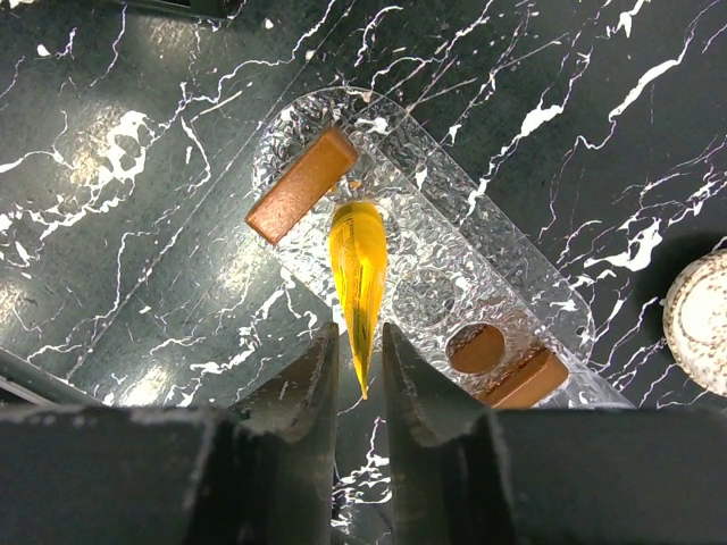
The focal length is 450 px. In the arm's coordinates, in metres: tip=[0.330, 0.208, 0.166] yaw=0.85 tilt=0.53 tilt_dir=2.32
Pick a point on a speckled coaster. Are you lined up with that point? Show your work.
Speckled coaster: pixel (695, 309)
Where the gripper would land: (362, 335)
Offset right in the image ~ 0.258 m
Offset up in the image ~ -0.068 m, after correcting for the viewing angle (in raw pixels, the point is above the landing spot)
Image right, in the arm's axes = (cos(yaw), sin(yaw)) = (cos(0.85), sin(0.85)) = (0.660, 0.751)
Image up, in the arm's axes = (-sin(yaw), cos(yaw)) = (-0.751, 0.660)
Move = offset right * image right + offset up * image up = 0.258 * (0.660, 0.751) + (-0.068) * (-0.751, 0.660) = (0.221, 0.149) m
Goal = tip + move = (0.330, 0.208) + (0.221, 0.149) = (0.551, 0.357) m
Distance to move = sqrt(0.221**2 + 0.149**2) = 0.267 m
Lined up (within 0.02 m)? 0.267 >= 0.02, so no
